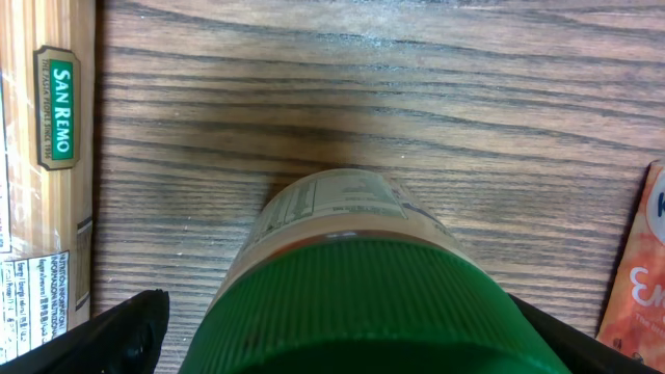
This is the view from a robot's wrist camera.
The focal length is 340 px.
[request] Give me the fingertip distance to the long orange package.
[reply] 11.0 cm
